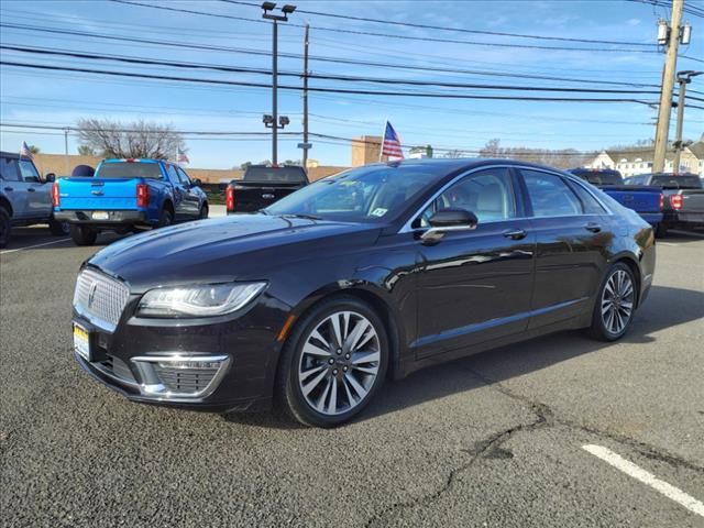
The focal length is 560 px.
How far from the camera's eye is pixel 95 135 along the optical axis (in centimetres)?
6031

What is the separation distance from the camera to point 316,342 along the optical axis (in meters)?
3.17

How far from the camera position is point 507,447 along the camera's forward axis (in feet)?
10.2

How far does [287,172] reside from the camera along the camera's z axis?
13148 millimetres

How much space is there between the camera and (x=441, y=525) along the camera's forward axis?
2408mm

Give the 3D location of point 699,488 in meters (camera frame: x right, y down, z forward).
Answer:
(1.69, 1.09, 2.72)

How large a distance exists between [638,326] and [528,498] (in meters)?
3.86

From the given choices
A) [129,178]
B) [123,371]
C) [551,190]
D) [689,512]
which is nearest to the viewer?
[689,512]

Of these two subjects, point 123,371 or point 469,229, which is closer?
point 123,371

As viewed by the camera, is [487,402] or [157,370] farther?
[487,402]

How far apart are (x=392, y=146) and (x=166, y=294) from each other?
1376 cm

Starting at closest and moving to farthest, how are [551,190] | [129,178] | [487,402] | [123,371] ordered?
1. [123,371]
2. [487,402]
3. [551,190]
4. [129,178]

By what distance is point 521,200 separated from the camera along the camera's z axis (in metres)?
4.41

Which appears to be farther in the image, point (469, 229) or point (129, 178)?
point (129, 178)

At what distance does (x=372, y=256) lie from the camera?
334 cm

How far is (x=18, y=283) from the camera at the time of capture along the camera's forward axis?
25.2ft

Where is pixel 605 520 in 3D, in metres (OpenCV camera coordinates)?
(1.11, 1.13, 2.46)

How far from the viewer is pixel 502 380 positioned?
4152 mm

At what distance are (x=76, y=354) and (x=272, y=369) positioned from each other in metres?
1.36

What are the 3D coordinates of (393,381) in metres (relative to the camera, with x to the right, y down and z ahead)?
(0.28, 0.80, 3.83)

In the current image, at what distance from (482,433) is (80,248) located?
35.4 feet

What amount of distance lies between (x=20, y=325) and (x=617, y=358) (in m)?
5.53

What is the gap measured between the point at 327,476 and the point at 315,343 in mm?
727
